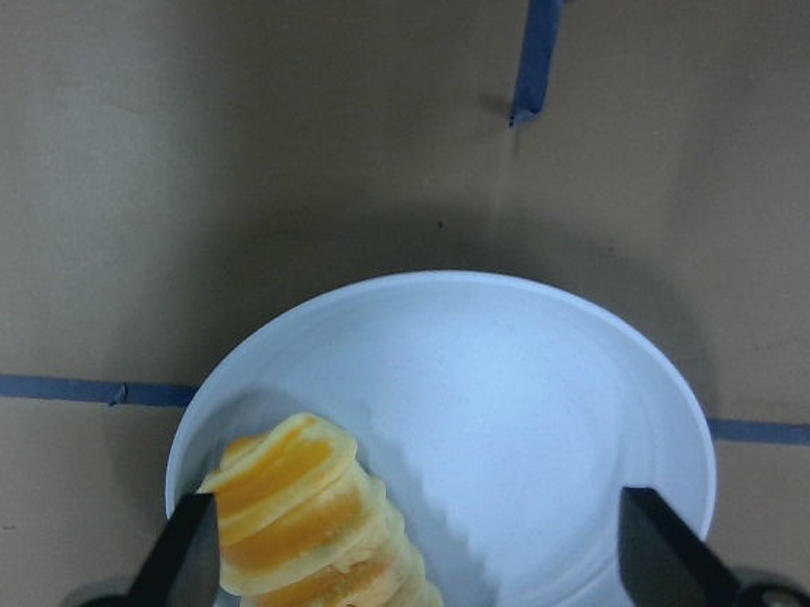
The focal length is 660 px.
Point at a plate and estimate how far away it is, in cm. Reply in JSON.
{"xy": [504, 404], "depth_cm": 24.8}
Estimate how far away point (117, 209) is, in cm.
22.2
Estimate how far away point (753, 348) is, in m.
0.240
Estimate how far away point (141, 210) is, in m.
0.222
